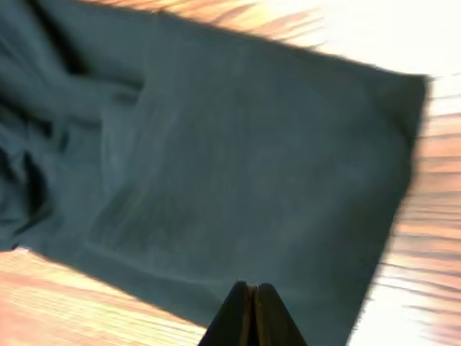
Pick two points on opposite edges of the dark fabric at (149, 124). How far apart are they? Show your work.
Physical size ≈ 20.0 cm
Edge pixels: (111, 283), (176, 17)
Size in pixels = √((176 − 111)² + (283 − 17)²) = 274 px
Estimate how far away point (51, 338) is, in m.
0.316
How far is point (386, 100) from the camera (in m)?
0.174
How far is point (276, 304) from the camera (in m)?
0.076
